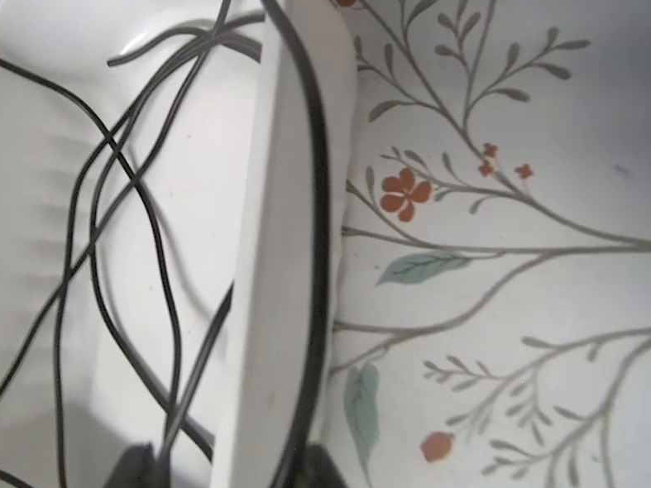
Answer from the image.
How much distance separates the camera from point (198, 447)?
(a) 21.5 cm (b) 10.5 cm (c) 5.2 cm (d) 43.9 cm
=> a
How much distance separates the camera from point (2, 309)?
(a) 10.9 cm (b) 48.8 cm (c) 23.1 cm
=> c
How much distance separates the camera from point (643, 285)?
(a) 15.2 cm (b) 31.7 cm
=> a
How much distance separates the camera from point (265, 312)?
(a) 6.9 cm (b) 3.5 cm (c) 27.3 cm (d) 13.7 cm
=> d
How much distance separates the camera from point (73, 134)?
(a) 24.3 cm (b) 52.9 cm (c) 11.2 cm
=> a
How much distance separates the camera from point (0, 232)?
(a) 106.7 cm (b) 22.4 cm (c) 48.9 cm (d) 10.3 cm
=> b
